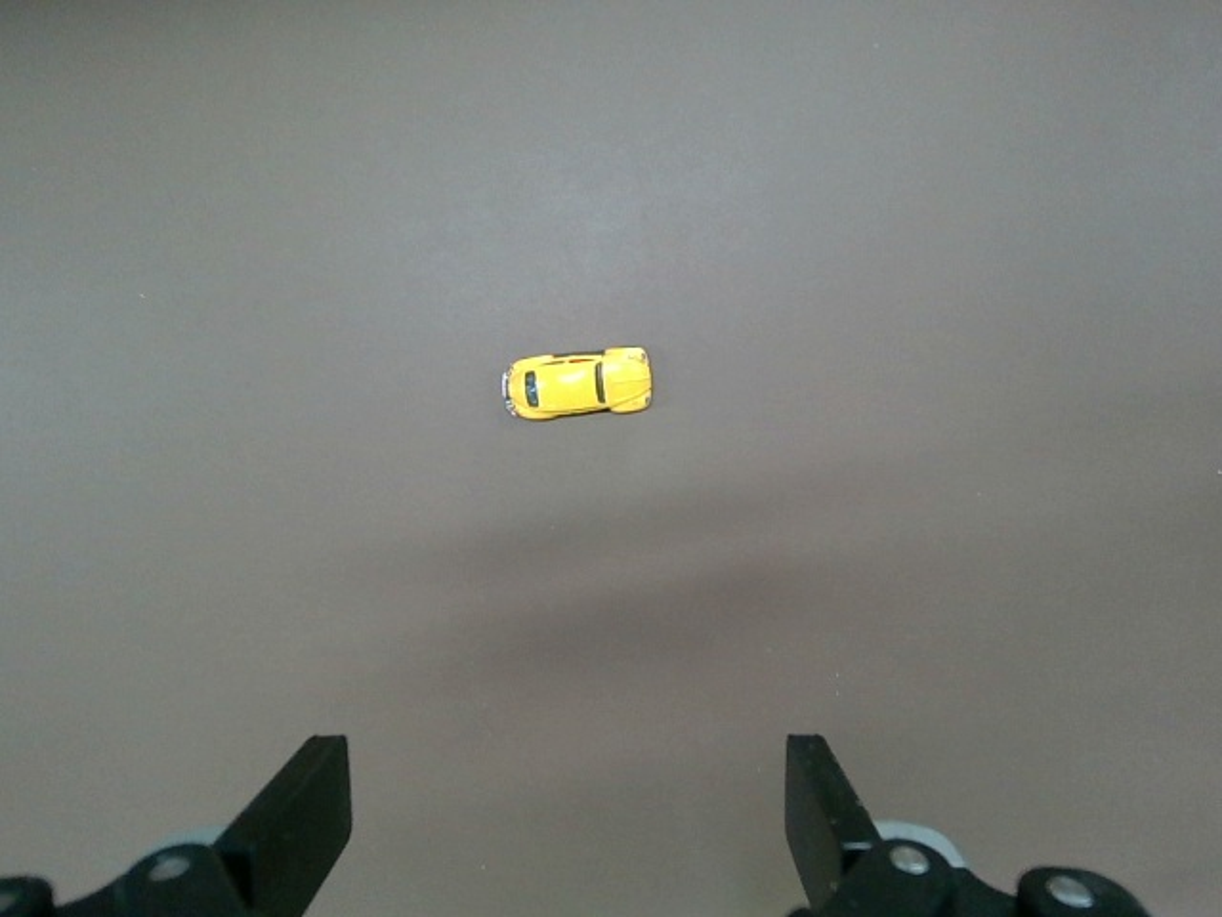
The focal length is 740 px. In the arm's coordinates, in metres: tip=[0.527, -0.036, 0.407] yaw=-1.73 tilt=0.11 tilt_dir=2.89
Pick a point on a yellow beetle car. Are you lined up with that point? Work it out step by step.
Yellow beetle car: pixel (545, 386)
Where the gripper would land: (608, 443)
Offset right in the picture ≈ -0.043 m
Offset up in the picture ≈ 0.048 m
Picture right, in the arm's axes = (cos(yaw), sin(yaw)) = (cos(-1.73), sin(-1.73)) = (-0.159, -0.987)
Picture up, in the arm's axes = (-sin(yaw), cos(yaw)) = (0.987, -0.159)
Move = offset right × picture right + offset up × picture up = -0.043 × (-0.159, -0.987) + 0.048 × (0.987, -0.159) = (0.054, 0.035) m
New position = tip + move = (0.527, -0.036) + (0.054, 0.035) = (0.581, -0.001) m
Length of the move = √(0.054² + 0.035²) = 0.064 m
Lined up (within 0.02 m)? 0.064 ≥ 0.02, so no
